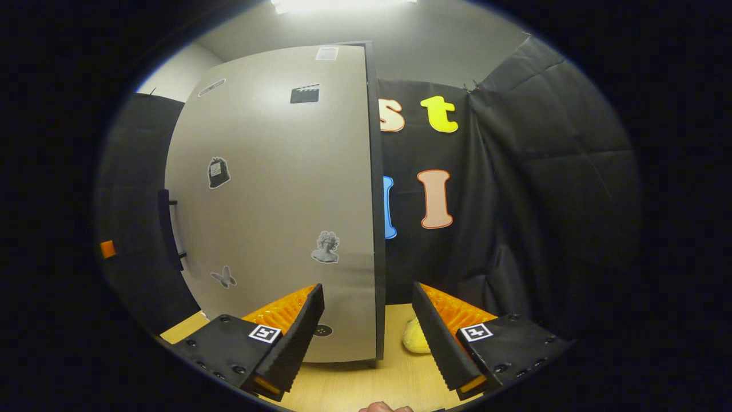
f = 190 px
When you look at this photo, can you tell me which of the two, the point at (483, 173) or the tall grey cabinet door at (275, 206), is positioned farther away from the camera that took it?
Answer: point at (483, 173)
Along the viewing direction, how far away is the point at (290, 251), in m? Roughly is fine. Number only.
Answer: 0.22
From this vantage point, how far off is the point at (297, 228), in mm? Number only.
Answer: 218
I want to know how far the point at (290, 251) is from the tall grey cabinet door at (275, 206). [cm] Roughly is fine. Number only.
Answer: 7
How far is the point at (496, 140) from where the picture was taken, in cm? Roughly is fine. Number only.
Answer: 55
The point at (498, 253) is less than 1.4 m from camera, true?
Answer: yep
